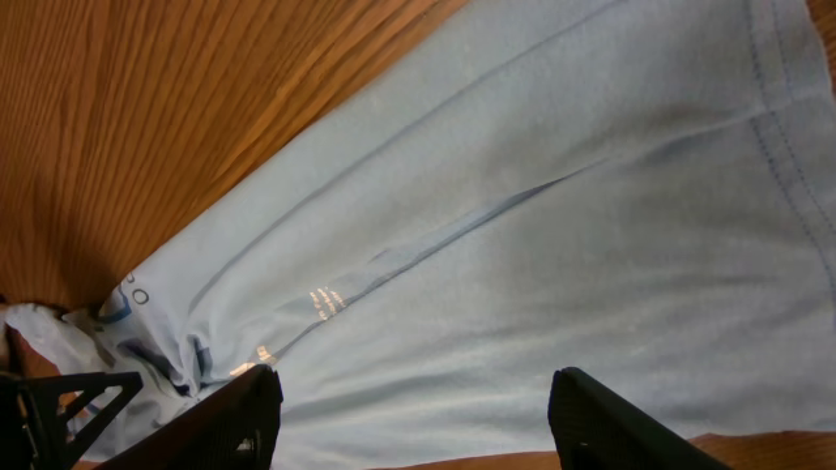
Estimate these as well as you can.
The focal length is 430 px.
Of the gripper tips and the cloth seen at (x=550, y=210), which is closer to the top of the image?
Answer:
the cloth seen at (x=550, y=210)
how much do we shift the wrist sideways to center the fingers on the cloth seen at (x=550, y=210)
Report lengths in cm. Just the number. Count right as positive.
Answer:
6.3
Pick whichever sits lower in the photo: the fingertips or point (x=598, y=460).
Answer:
point (x=598, y=460)
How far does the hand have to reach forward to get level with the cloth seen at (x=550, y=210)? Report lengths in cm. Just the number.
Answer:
11.2
